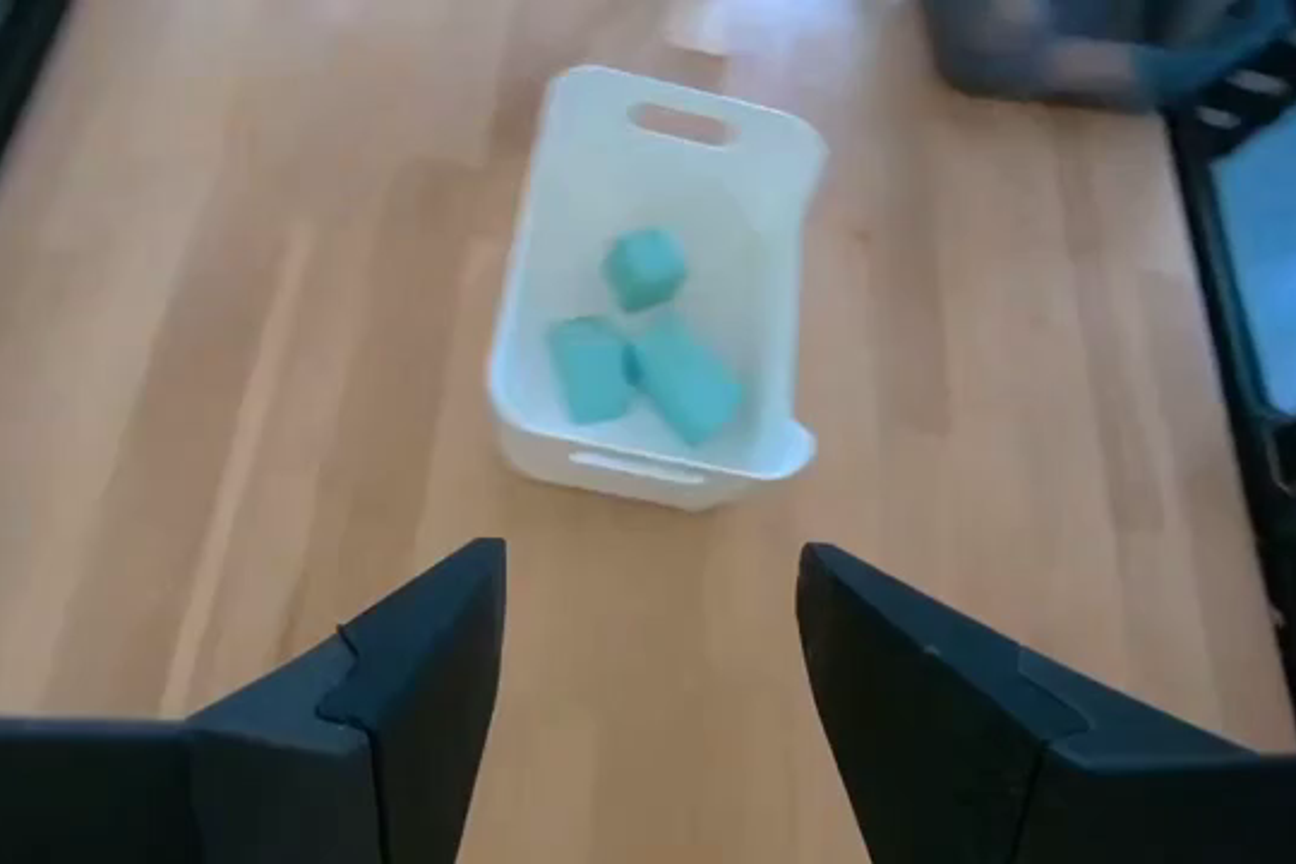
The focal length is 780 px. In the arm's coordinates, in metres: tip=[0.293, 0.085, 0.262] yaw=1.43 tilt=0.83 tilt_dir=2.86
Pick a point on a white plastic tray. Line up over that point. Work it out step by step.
White plastic tray: at (762, 178)
Going straight down, the gripper lands at: (510, 752)
Offset right in the image ≈ 0.122 m
Offset up in the image ≈ 0.292 m
Image right, in the arm's axes = (cos(yaw), sin(yaw)) = (cos(1.43), sin(1.43)) = (0.140, 0.990)
Image up, in the arm's axes = (-sin(yaw), cos(yaw)) = (-0.990, 0.140)
Move = offset right × image right + offset up × image up = 0.122 × (0.140, 0.990) + 0.292 × (-0.990, 0.140) = (-0.272, 0.162) m
New position = tip + move = (0.293, 0.085) + (-0.272, 0.162) = (0.021, 0.247) m
Distance to move = √((-0.272)² + 0.162²) = 0.317 m
Lined up before the move (within 0.02 m)? 0.317 ≥ 0.02, so no
